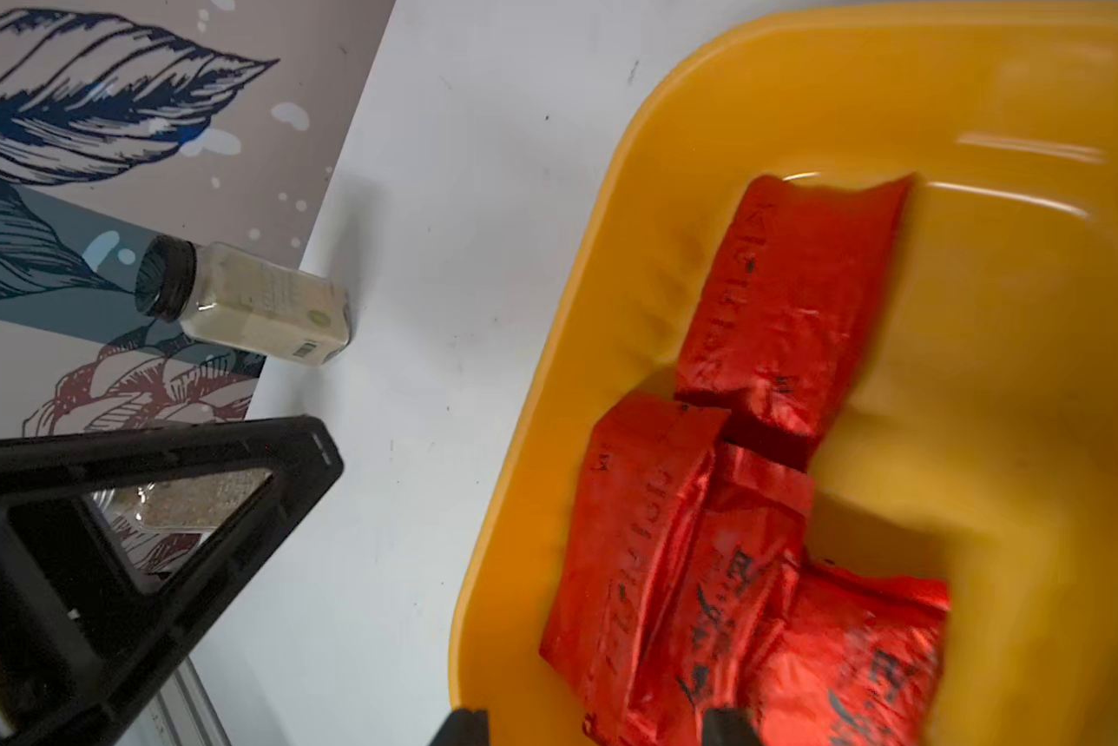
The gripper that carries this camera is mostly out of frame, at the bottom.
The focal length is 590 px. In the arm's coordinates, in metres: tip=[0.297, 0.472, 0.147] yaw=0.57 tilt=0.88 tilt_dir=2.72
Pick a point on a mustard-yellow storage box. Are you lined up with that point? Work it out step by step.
Mustard-yellow storage box: pixel (1103, 392)
Spot straight below the gripper: (777, 654)
Offset right in the picture ≈ 0.090 m
Offset up in the picture ≈ 0.070 m
Picture right, in the arm's axes = (cos(yaw), sin(yaw)) = (cos(0.57), sin(0.57)) = (0.842, 0.540)
Picture up, in the arm's axes = (-sin(yaw), cos(yaw)) = (-0.540, 0.842)
Move = offset right * picture right + offset up * picture up = 0.090 * (0.842, 0.540) + 0.070 * (-0.540, 0.842) = (0.038, 0.108) m
Goal = tip + move = (0.297, 0.472) + (0.038, 0.108) = (0.335, 0.580) m
Distance to move = sqrt(0.038^2 + 0.108^2) = 0.114 m
Lined up (within 0.02 m)? 0.114 >= 0.02, so no
